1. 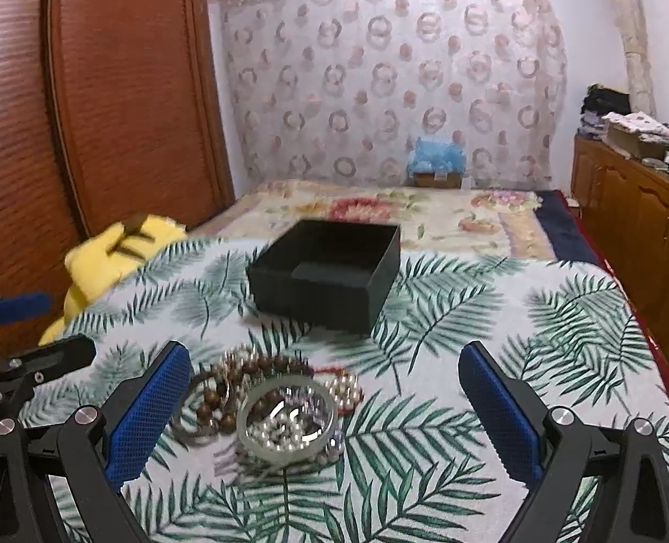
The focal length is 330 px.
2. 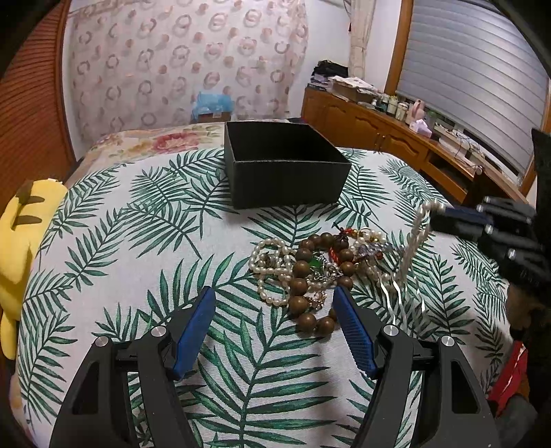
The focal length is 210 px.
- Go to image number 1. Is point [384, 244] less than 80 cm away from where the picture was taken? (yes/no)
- Yes
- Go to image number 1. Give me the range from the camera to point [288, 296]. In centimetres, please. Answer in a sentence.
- The depth is 31.7 cm.
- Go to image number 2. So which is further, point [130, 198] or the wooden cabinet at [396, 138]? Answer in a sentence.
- The wooden cabinet at [396, 138] is farther.
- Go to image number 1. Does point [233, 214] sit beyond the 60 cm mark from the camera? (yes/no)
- Yes
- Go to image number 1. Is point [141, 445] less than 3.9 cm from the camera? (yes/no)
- No
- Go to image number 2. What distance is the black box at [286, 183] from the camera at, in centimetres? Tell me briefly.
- Maybe 21.0 cm.
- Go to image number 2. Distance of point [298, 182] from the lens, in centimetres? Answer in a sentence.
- The camera is 21.3 cm from point [298, 182].
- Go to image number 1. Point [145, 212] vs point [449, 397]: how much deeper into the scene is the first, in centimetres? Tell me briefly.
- Roughly 80.3 cm.
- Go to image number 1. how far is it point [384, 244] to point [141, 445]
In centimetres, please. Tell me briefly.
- About 34.4 cm, straight-line.
